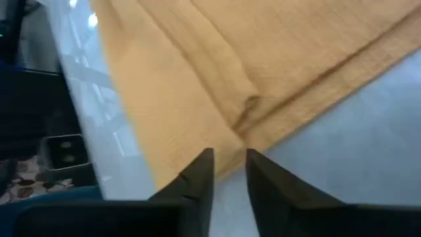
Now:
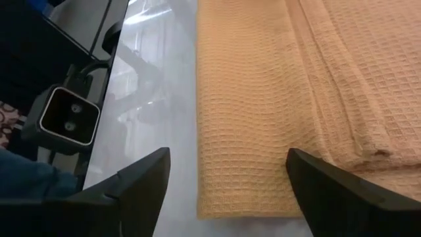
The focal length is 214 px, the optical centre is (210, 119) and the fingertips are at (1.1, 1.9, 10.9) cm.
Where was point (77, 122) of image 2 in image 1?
[72, 153]
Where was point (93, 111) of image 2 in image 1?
[78, 139]
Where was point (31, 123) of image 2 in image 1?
[45, 170]
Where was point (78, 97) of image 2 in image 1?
[63, 136]
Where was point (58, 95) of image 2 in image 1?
[49, 142]
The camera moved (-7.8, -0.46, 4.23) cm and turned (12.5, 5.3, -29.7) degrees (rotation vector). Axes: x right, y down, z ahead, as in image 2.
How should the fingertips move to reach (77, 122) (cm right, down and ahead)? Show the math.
Match in image 1: (72, 153)
Lens distortion: small
Corrected for the turn = (72, 153) rotated by (-12.5, -5.3, 29.7) degrees = (28, 118)
Disparity in x = 28 − 77 = -49 px
Pixels from centre = 28 − 210 = -182 px
Depth = (focal length × move right − pixels from centre × move ahead) ÷ disparity = (214 × (-7.8) − (-182) × 4.23) ÷ (-49) = (-1669.2 − (-769.86)) ÷ (-49) = -899.34 ÷ (-49) = 18.4 cm
Right of the camera ≈ -11.6 cm
Down from the camera ≈ 0.3 cm
Offset = (right, down, depth) − fingertips = (-11.6, 0.3, 18.4) − (1.1, 1.9, 10.9) = (-12.7, -1.6, 7.5) cm
Is that point where the fingertips would close? no
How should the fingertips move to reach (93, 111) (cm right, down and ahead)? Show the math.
Match in image 1: (78, 139)
Lens distortion: small
Corrected for the turn = (78, 139) rotated by (-12.5, -5.3, 29.7) degrees = (44, 108)
Disparity in x = 44 − 93 = -49 px
Pixels from centre = 44 − 210 = -166 px
Depth = (focal length × move right − pixels from centre × move ahead) ÷ disparity = (214 × (-7.8) − (-166) × 4.23) ÷ (-49) = (-1669.2 − (-702.18)) ÷ (-49) = -967.02 ÷ (-49) = 19.7 cm
Right of the camera ≈ -10.9 cm
Down from the camera ≈ -0.8 cm
Offset = (right, down, depth) − fingertips = (-10.9, -0.8, 19.7) − (1.1, 1.9, 10.9) = (-12.0, -2.7, 8.8) cm
Is that point where the fingertips would close? no
